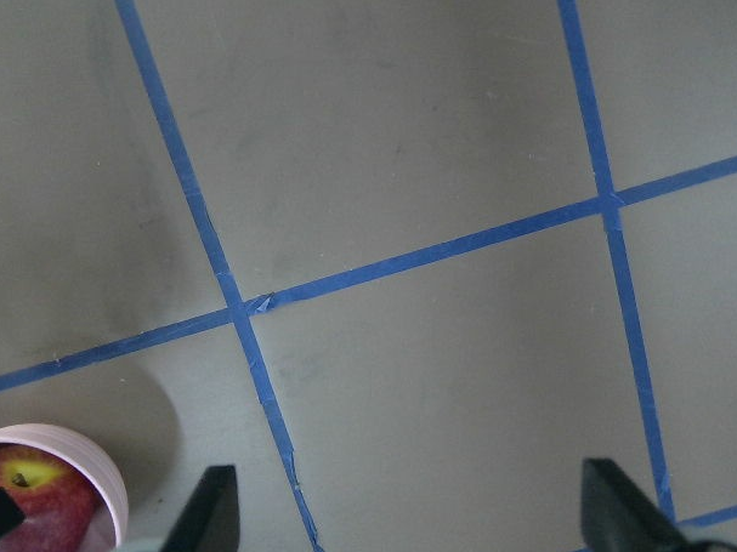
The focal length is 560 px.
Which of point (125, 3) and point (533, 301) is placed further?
point (533, 301)

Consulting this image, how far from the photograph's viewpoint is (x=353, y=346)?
352mm

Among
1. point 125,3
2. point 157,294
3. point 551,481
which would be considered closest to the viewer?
point 125,3

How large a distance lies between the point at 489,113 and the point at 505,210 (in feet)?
0.187

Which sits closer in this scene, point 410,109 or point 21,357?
point 410,109

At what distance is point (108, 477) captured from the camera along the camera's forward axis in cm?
32.0

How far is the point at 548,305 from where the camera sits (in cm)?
35.0

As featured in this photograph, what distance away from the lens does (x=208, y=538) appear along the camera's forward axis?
0.385ft

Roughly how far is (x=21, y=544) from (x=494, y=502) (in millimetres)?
284

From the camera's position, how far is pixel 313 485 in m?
0.373

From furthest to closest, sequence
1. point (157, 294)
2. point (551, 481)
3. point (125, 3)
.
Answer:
point (551, 481) → point (157, 294) → point (125, 3)

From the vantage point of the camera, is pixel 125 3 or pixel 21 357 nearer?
pixel 125 3

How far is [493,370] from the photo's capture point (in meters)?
0.358

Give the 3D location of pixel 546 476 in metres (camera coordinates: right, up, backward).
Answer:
(0.119, -0.133, -0.377)

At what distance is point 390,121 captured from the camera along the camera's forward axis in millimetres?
322

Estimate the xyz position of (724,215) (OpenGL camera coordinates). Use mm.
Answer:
(215, 37, -341)

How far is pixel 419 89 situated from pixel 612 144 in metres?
0.118

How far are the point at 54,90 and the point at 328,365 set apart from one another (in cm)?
22.4

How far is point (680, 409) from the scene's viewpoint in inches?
14.56

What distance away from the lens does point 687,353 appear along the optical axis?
1.184ft

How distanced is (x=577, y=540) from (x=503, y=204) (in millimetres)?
240

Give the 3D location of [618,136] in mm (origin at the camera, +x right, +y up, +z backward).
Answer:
(145, 81, -328)

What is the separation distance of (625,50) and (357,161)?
0.163 meters
